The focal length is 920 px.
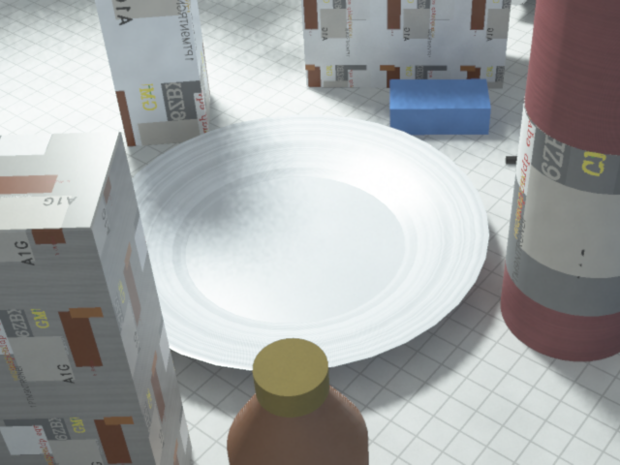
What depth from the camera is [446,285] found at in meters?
0.586

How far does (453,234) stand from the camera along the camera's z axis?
62.6cm

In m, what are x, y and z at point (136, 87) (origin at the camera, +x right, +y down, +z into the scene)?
(-0.134, -0.112, 0.714)

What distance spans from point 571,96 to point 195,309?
276 mm

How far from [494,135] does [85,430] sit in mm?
443

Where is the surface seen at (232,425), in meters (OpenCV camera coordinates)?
(-0.033, 0.083, 0.395)

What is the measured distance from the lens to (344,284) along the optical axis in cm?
61.1

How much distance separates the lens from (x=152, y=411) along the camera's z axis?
1.390 feet

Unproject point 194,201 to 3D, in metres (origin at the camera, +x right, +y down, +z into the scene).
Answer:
(-0.085, -0.022, 0.680)

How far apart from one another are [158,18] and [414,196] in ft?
0.749

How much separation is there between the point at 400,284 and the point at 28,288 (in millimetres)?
302

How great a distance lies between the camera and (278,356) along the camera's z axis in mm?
366

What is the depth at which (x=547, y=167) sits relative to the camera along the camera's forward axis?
48.0cm

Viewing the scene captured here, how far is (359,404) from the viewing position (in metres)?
0.540

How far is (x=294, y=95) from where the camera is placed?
2.616 ft

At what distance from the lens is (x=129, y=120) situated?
733 millimetres

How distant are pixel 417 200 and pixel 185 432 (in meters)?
0.255

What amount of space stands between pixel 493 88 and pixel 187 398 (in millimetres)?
401
